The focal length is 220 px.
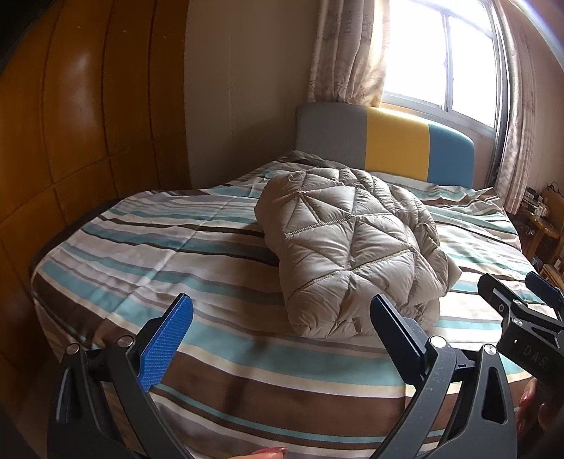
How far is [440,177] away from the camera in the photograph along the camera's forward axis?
3.123 ft

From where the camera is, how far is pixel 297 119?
1.052 meters

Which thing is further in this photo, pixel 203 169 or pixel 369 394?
pixel 203 169

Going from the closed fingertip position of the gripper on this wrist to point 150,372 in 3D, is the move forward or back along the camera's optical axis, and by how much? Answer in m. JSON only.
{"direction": "back", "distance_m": 0.071}

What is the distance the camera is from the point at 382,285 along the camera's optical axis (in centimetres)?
22.8

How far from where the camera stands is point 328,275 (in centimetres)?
24.1

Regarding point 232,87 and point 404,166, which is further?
point 232,87

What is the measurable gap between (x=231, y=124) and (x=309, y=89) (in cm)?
64.0

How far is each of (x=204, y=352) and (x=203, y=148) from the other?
166.2cm

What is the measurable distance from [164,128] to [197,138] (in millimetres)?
327

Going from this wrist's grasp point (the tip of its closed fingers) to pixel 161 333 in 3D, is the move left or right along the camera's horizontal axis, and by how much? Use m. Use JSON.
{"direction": "left", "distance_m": 0.049}

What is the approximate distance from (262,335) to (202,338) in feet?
0.272

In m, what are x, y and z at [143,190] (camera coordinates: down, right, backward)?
(-0.302, -0.916, -1.206)

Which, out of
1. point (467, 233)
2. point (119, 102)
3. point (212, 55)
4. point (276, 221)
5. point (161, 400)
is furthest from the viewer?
point (212, 55)

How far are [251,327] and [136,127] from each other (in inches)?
54.18

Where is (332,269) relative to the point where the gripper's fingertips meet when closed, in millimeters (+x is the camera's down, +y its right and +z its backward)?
(4, 59, -116)

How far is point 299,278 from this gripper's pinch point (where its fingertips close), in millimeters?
121

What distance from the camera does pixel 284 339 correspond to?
0.861 ft

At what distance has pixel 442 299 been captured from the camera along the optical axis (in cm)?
27.6

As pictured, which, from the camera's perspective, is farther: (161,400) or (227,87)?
(227,87)

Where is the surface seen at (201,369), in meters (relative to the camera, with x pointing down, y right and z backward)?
(0.162, -0.099, -0.217)

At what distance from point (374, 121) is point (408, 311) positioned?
3.428 feet

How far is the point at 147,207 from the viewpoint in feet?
1.982

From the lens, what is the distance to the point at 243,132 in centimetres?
142.6

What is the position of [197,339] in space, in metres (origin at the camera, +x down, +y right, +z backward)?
(0.140, -0.115, -0.256)

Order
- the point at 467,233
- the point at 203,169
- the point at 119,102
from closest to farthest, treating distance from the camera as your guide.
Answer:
1. the point at 467,233
2. the point at 119,102
3. the point at 203,169

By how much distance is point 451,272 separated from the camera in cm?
25.4
